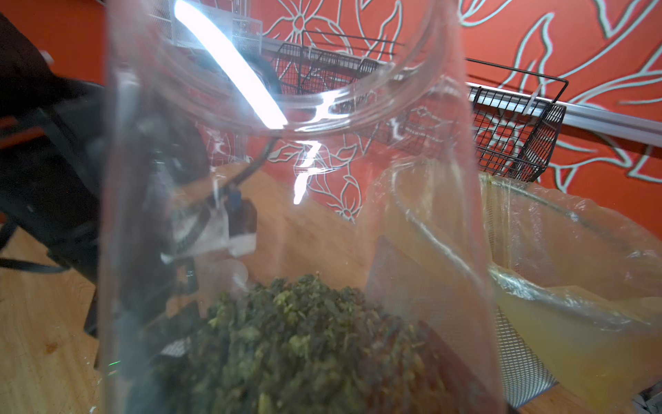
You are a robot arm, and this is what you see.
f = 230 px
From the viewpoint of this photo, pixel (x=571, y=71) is 15.3 inches away.
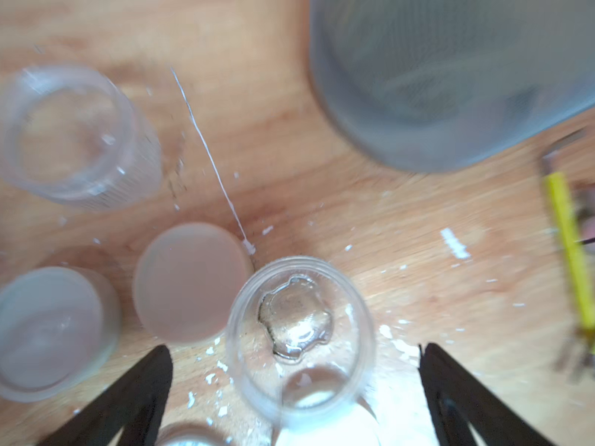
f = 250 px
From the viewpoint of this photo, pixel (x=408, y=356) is 7.8 inches away.
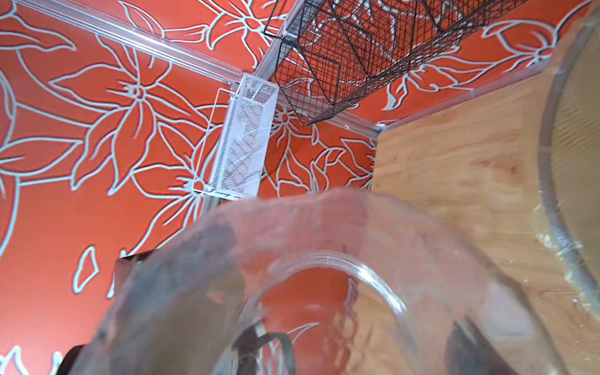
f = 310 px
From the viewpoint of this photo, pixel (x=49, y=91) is 27.1 inches away.
